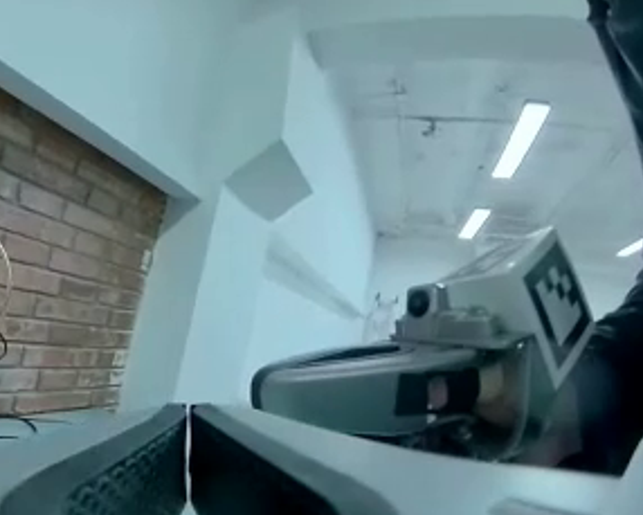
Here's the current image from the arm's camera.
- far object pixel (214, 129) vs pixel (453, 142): pixel (453, 142)
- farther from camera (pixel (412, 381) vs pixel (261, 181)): pixel (261, 181)
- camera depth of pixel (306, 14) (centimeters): 118.5
